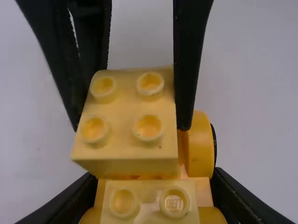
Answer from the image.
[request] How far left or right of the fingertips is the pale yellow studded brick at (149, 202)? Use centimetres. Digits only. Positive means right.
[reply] -0.2
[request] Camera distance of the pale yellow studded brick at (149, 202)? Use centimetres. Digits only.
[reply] 6.2
